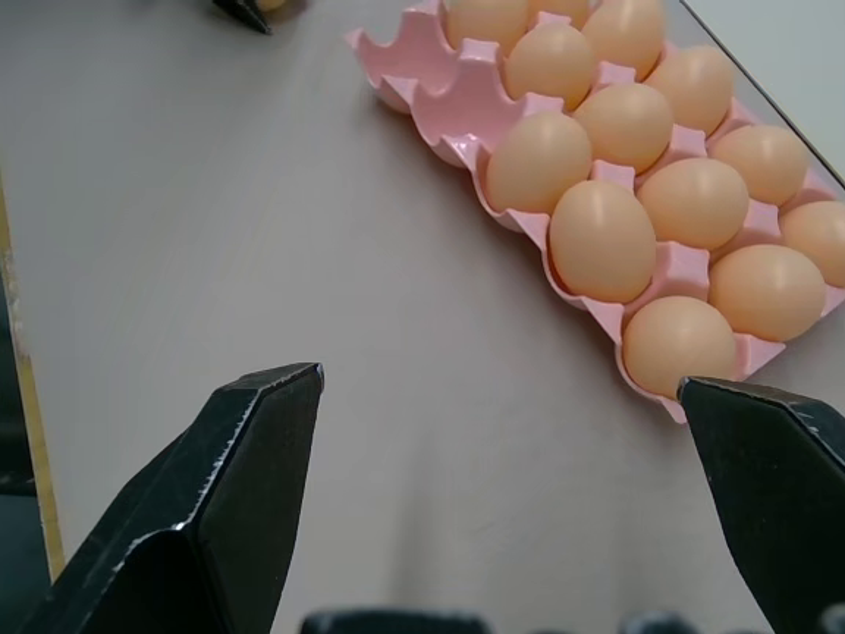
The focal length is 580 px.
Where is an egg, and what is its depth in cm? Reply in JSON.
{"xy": [677, 338], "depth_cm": 19.8}
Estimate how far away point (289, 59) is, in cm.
29.0
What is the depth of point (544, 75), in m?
0.248
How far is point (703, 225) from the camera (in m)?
0.222
